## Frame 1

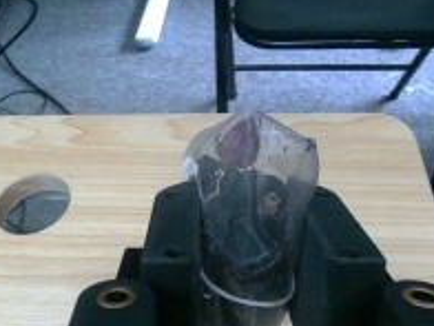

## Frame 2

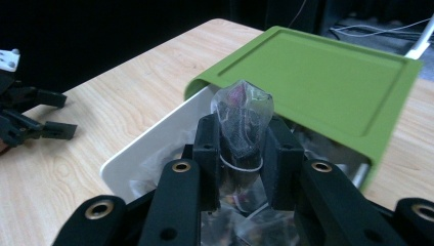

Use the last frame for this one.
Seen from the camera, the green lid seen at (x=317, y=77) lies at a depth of 18.0 cm.
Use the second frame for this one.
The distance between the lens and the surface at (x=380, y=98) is 15.5 cm.
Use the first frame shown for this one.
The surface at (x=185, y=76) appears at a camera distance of 138.1 cm.
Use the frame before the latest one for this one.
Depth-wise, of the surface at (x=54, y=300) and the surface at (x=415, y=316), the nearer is the surface at (x=415, y=316).
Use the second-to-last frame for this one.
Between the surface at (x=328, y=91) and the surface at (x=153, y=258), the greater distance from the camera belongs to the surface at (x=328, y=91).
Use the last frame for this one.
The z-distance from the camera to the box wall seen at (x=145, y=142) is 17.1 cm.
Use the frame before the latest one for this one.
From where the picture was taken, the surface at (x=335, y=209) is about 9.2 cm away.
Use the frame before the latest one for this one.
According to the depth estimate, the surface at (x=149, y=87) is 136.0 cm from the camera.
